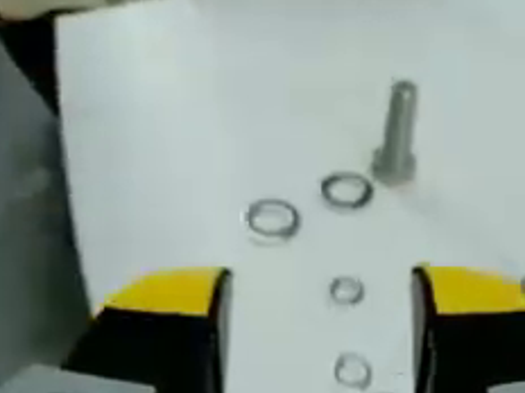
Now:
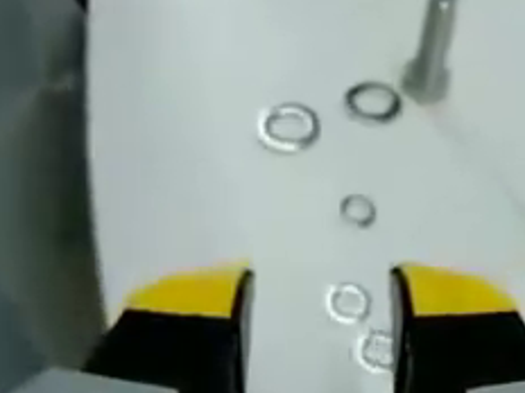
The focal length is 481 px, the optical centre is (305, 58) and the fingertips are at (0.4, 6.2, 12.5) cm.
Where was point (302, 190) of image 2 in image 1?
[289, 277]
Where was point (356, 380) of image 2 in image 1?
out of view
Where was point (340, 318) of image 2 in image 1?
[345, 386]
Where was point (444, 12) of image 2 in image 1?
[407, 101]
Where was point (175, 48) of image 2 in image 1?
[151, 151]
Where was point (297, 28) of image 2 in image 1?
[266, 126]
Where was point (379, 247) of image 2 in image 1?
[370, 322]
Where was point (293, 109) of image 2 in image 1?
[271, 205]
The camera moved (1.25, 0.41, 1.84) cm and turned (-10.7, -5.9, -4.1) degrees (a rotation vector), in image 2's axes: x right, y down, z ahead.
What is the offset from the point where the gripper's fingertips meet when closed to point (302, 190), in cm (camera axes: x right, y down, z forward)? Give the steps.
Match in image 1: (289, 277)
Lens distortion: noticeable, but triangulation still works here
Corrected for the turn = (289, 277) rotated by (10.7, 5.9, 4.1) degrees = (327, 176)
Disparity in x = 327 - 302 = 25 px
Pixels from centre = 327 - 305 = 22 px
Depth = (focal length * move right - pixels from centre * move ahead) / disparity = (481 * 1.25 - 22 * 1.84) / 25 = (601.25 - 40.48) / 25 = 560.77 / 25 = 22.4 cm
Right of the camera ~ -0.1 cm
Down from the camera ~ 6.4 cm
From the fingertips = (right, down, depth) - fingertips = (-0.1, 6.4, 22.4) - (0.4, 6.2, 12.5) = (-0.5, 0.2, 9.9) cm
Between the fingers? no
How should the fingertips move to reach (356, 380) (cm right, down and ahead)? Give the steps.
Match in image 1: out of view, so can't triangulate
Estimated depth ~ 15.4 cm
Right of the camera ~ 2.0 cm
Down from the camera ~ 12.4 cm
From the fingertips = (right, down, depth) - fingertips = (2.0, 12.4, 15.4) - (0.4, 6.2, 12.5) = (1.6, 6.2, 2.9) cm
Between the fingers? no
